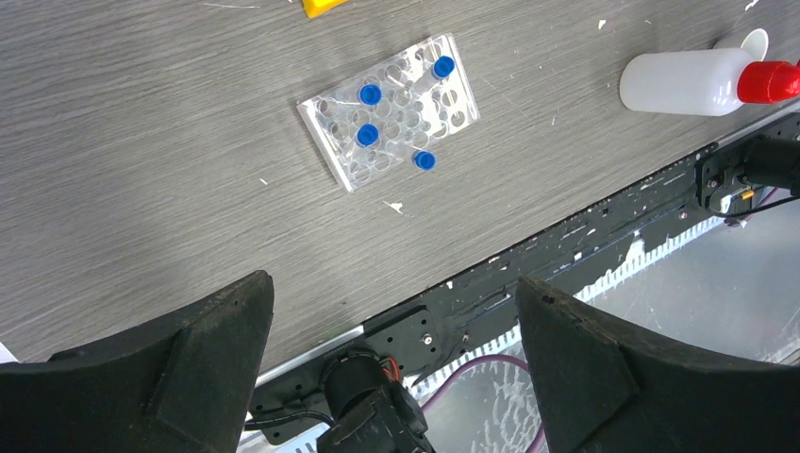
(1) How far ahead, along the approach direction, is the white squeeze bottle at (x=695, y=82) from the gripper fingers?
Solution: 0.257 meters
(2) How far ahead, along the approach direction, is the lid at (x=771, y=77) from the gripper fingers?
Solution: 0.222 meters
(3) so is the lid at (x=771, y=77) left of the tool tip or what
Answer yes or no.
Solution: no
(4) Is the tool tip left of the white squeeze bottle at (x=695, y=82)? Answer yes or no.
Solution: yes
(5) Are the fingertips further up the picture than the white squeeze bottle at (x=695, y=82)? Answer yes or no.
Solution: no
